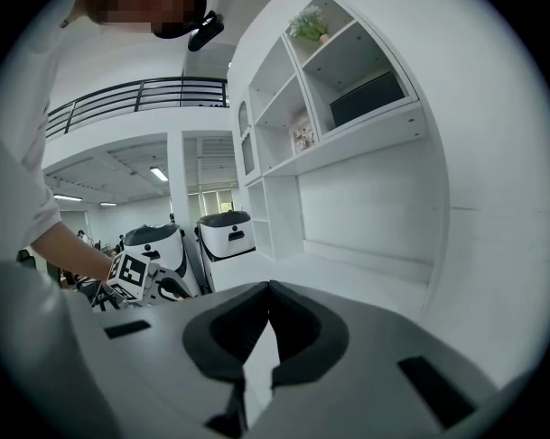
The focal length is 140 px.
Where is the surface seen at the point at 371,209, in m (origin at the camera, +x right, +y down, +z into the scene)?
(0.387, -0.038, 0.484)

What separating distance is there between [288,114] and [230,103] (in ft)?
5.883

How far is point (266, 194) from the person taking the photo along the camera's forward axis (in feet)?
2.378

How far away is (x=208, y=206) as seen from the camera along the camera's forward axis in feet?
13.895

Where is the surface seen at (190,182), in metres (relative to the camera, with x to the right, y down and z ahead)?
(-2.623, -1.143, 3.721)

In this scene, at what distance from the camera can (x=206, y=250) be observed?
122.6 centimetres

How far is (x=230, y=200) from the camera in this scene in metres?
4.553

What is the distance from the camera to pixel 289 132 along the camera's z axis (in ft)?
2.568

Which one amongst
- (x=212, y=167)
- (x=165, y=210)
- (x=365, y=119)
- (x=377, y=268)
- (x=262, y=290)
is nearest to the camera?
(x=262, y=290)

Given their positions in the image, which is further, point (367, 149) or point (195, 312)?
point (367, 149)

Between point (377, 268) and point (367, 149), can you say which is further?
point (377, 268)

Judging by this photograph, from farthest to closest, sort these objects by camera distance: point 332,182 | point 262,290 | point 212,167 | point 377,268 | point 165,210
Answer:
point 165,210
point 212,167
point 332,182
point 377,268
point 262,290

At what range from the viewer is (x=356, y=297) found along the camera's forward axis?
38.3 centimetres

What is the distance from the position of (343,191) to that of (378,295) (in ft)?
1.441

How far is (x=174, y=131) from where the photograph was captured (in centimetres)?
140.3

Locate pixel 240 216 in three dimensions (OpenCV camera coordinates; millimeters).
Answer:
(-339, -26, 1322)

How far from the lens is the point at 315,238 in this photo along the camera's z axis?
0.788 meters

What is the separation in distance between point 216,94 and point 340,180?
2.681 meters

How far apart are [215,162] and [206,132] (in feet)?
5.521

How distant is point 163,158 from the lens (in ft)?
7.456

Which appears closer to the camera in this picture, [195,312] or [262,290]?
[195,312]

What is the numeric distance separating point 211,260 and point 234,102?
6.805 ft

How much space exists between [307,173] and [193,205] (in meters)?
4.378
